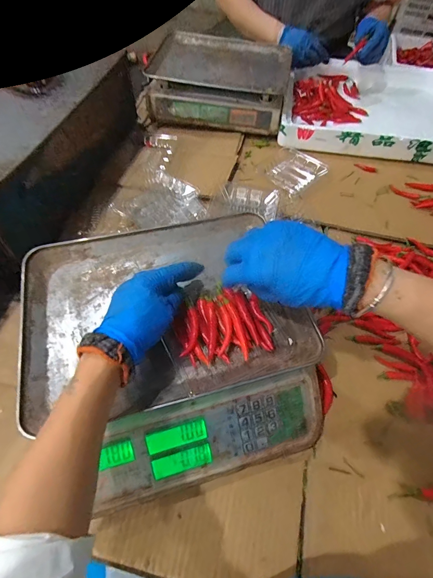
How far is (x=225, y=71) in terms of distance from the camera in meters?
0.743

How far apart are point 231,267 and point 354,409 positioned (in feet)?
0.963

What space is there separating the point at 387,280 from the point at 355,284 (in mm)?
30

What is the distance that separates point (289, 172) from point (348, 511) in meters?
0.603

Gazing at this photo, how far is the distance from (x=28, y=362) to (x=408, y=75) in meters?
1.107

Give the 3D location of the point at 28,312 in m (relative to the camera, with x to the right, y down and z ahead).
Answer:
(-0.220, 0.027, 0.369)

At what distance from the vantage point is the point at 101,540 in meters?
0.360

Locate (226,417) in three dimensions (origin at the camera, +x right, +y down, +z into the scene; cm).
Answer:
(1.1, 15.1, 36.9)

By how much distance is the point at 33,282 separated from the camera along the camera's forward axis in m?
0.392

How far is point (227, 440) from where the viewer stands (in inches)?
14.74

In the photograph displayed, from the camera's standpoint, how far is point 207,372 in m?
0.351

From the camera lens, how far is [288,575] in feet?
1.154

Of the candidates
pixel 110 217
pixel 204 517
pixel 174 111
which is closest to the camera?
pixel 204 517

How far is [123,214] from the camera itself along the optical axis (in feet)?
1.956

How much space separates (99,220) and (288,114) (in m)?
0.489

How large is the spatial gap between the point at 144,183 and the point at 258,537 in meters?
0.600

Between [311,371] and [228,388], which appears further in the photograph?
[311,371]

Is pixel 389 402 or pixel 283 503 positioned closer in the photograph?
pixel 283 503

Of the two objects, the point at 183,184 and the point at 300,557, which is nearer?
the point at 300,557

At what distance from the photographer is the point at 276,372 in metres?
0.347

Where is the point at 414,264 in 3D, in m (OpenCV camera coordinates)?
(0.338, -0.041, 0.538)

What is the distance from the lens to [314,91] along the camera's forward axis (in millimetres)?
803

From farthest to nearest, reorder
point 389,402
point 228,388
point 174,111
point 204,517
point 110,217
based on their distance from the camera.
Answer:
point 174,111
point 110,217
point 389,402
point 204,517
point 228,388
